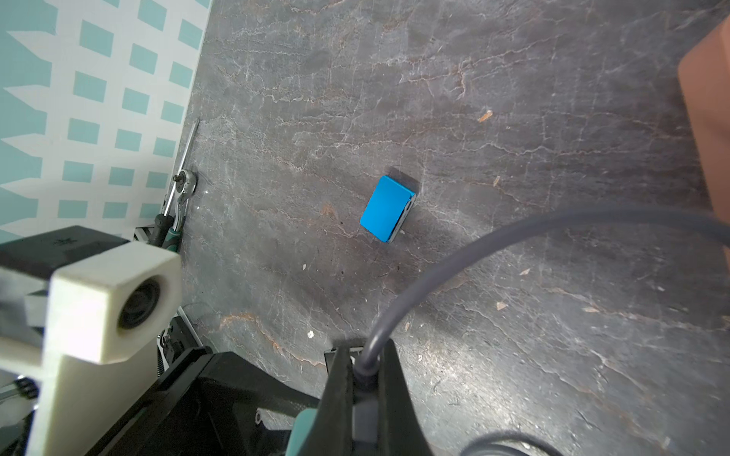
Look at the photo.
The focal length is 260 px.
- What's the camera's distance to the teal charger near x=391, y=200? (Unit: cm)
- Roughly 18.7 centimetres.
- Would a 1.7 centimetres slot accommodate the teal charger near x=391, y=200 widthwise? Reply YES or NO.
- NO.
